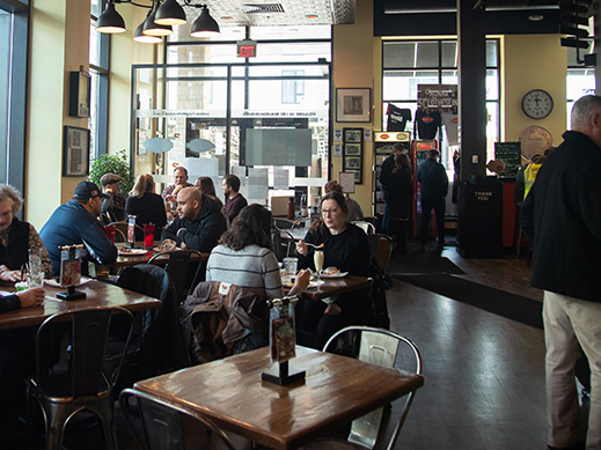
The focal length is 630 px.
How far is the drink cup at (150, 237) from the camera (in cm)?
570.9
